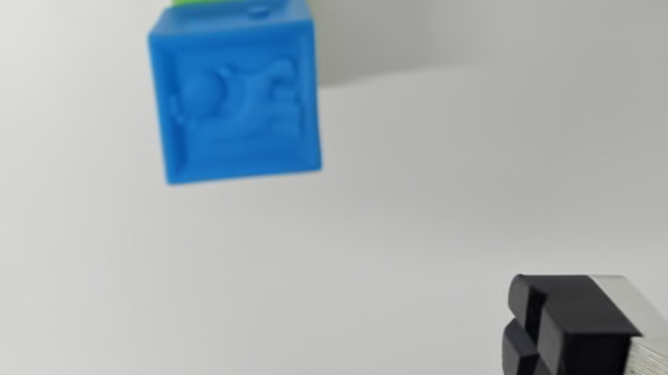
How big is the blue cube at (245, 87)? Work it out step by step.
Actual size ≈ 5.2 cm
Edges: (157, 96), (316, 80)
Size in pixels = √((316 - 157)² + (96 - 80)²) = 160 px
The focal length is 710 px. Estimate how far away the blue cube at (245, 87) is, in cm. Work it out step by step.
Depth = focal length · actual size / size in pixels = 710 · 5.2 / 160 = 23.1 cm
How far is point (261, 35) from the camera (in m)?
0.230
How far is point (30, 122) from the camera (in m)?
0.344
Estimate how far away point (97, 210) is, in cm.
35.7
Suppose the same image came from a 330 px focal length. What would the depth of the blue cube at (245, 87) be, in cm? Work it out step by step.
Depth = focal length · actual size / size in pixels = 330 · 5.2 / 160 = 10.7 cm
